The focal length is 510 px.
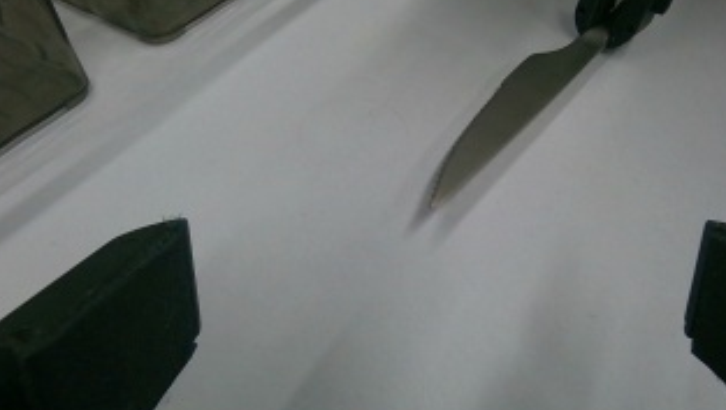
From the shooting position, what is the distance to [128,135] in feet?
0.594

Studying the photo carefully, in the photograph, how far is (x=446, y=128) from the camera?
0.186 m

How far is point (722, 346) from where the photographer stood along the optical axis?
7.0cm

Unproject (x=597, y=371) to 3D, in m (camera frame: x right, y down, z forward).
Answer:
(0.063, 0.045, 0.130)

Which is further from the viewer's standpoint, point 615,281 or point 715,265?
point 615,281

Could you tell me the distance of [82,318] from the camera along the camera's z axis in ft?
0.209

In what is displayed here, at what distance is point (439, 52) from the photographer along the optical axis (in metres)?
0.215

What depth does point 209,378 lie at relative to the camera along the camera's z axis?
12.9cm

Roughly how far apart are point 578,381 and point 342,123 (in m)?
0.115

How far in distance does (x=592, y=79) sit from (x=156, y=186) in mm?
174

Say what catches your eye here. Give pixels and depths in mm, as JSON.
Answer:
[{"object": "knife", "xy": [506, 110], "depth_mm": 190}]

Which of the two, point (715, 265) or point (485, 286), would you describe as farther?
point (485, 286)

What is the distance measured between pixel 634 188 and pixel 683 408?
75 millimetres

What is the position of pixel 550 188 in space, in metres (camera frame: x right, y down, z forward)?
(0.065, -0.006, 0.169)

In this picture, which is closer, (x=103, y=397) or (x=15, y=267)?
(x=103, y=397)

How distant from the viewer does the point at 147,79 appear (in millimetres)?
199

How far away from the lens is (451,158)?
0.572ft

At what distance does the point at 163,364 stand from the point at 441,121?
13.6cm
